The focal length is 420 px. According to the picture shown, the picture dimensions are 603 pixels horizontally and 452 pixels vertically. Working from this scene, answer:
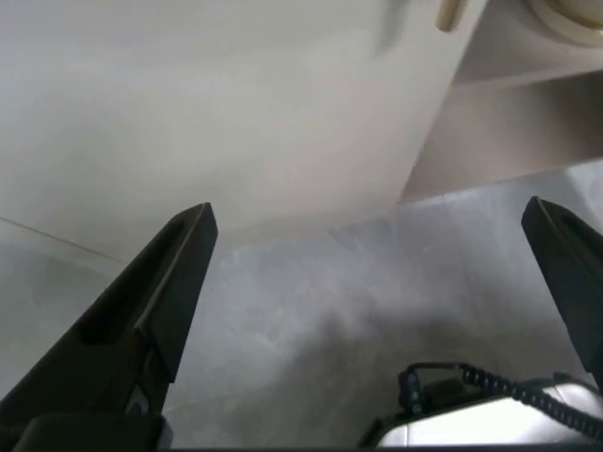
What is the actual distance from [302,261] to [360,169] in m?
0.341

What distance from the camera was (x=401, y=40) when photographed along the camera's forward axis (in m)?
0.247

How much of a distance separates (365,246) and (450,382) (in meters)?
0.308

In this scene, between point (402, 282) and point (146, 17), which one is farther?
point (402, 282)

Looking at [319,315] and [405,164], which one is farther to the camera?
[319,315]

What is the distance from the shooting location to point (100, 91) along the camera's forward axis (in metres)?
0.250

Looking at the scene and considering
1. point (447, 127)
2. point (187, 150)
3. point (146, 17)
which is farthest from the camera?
point (447, 127)

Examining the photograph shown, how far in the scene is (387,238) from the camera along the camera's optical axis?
746 millimetres

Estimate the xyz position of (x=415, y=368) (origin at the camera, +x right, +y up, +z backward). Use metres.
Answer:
(0.144, -0.180, -0.513)

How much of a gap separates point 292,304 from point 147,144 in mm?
474

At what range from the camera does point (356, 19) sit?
8.87 inches

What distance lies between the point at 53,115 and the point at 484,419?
488 mm

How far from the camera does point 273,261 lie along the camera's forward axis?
2.450 feet

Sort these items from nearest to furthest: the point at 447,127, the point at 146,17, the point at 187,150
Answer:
the point at 146,17 → the point at 187,150 → the point at 447,127

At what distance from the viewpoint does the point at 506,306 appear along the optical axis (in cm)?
71.6

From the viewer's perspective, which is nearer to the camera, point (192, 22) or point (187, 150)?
point (192, 22)

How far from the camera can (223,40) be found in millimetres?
226

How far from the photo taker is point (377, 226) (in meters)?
0.750

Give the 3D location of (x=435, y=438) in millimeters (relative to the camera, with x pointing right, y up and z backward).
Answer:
(150, -238, -449)

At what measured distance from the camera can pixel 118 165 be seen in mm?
337

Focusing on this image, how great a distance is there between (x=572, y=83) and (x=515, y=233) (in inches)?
10.73

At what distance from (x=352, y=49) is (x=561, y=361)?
71.4 centimetres

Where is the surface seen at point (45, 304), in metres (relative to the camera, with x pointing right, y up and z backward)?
(-0.287, -0.089, -0.495)
